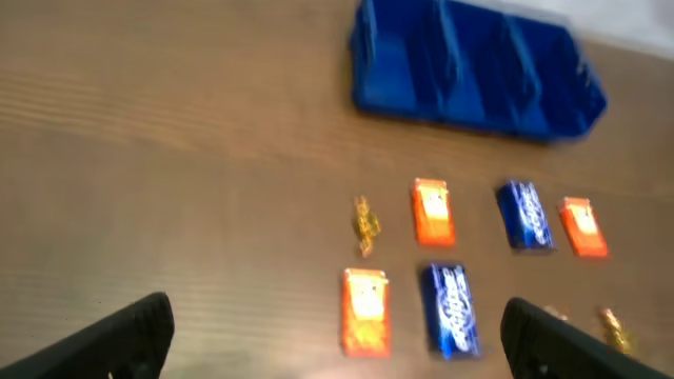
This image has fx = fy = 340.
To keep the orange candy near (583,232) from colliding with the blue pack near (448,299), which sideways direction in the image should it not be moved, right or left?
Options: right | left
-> left
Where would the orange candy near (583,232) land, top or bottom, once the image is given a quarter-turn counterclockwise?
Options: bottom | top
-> top
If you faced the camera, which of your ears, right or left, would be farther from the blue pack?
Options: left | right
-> right
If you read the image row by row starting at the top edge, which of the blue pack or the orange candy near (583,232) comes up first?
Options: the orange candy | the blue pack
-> the orange candy
